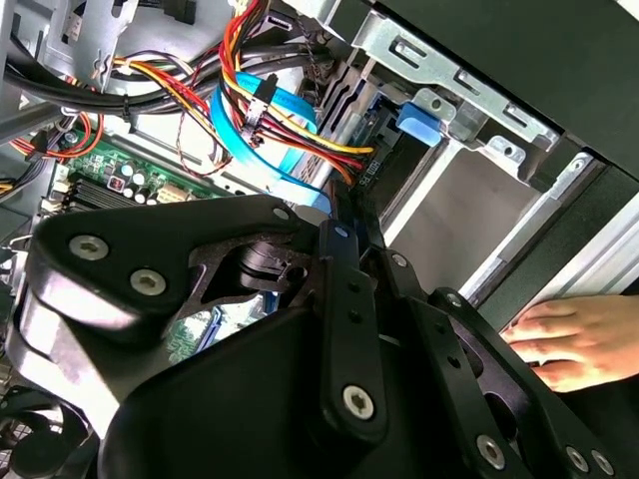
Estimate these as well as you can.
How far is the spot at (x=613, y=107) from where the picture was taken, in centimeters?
approx. 13.3 cm
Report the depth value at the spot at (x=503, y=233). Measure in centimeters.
approx. 16.6 cm
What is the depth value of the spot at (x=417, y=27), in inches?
approx. 4.7 in
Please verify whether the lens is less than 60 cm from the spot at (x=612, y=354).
yes
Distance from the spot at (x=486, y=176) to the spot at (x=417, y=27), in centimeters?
approx. 12.9 cm
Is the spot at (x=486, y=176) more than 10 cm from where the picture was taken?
yes
